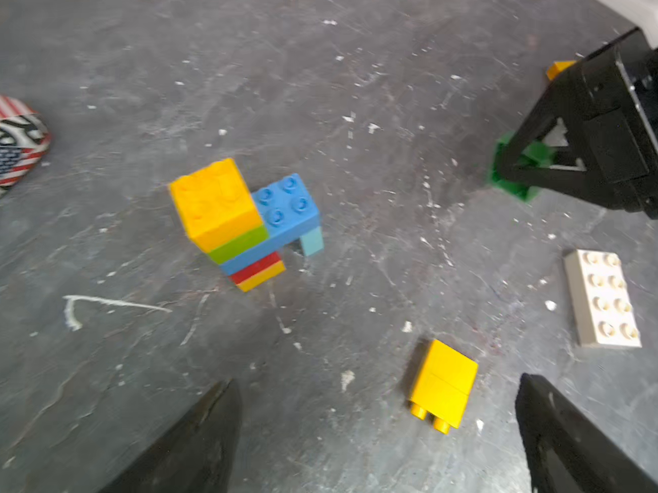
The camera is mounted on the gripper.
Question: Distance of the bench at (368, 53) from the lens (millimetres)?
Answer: 356 mm

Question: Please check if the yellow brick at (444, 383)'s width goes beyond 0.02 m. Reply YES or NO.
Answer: YES

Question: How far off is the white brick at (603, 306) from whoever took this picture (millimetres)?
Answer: 239 mm

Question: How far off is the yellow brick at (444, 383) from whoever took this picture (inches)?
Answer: 8.4 in

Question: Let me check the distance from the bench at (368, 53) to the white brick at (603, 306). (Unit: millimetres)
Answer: 301 mm

